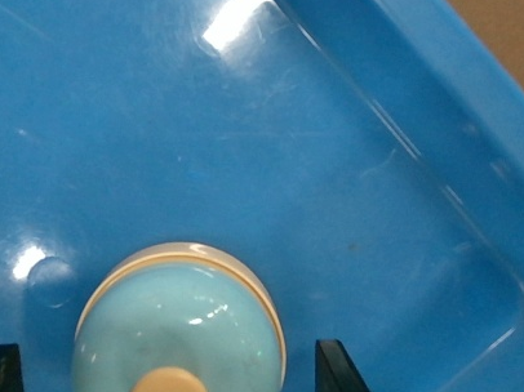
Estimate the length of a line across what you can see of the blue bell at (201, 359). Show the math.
Real size ≈ 6.1 cm
Endpoints: (72, 359), (285, 359)
Size in pixels = 285 - 72 = 213 px
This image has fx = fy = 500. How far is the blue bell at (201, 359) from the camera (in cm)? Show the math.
Depth = focal length * real size / size in pixels = 500 * 6.1 / 213 = 14.3 cm
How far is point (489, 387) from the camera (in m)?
0.153
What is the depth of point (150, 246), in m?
0.161
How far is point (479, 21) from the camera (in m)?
0.160
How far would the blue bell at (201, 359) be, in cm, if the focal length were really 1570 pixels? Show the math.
Depth = focal length * real size / size in pixels = 1570 * 6.1 / 213 = 45.0 cm
